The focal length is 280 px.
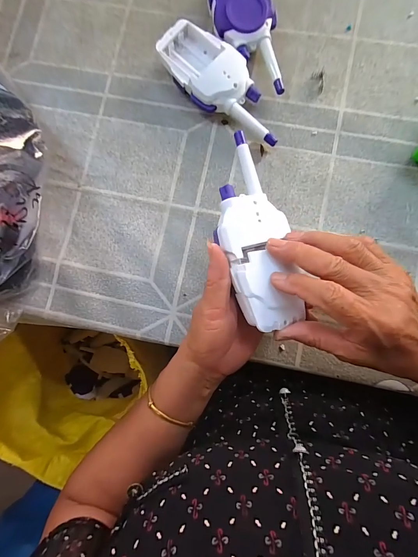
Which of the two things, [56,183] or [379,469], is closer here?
[379,469]

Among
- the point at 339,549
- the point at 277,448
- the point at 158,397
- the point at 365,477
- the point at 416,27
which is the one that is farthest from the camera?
the point at 416,27

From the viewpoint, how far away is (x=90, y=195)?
1.057 feet

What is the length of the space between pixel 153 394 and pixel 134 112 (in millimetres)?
310

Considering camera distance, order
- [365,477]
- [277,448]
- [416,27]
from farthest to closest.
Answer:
[416,27] → [277,448] → [365,477]

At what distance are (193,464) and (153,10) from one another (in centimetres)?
47.1

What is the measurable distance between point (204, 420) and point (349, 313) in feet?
0.668

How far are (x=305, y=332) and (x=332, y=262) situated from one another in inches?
2.38

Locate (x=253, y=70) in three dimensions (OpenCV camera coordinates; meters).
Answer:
(0.051, -0.238, 0.325)

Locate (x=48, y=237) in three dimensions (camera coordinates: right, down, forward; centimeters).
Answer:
(-18.0, -4.6, 32.0)

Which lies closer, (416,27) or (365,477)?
(365,477)

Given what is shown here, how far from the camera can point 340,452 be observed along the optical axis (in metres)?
0.222

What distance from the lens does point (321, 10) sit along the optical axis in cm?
32.3

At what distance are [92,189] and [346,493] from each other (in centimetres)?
35.6

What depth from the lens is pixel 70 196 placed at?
1.057 feet

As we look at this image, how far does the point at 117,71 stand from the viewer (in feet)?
1.081

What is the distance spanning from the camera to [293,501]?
186mm

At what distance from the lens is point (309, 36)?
323mm

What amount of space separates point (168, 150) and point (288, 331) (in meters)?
0.237

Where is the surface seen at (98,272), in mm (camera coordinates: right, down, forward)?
(-122, -7, 314)

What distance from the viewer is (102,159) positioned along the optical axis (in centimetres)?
32.5

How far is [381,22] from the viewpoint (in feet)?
1.031

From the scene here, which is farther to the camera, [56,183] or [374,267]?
[56,183]
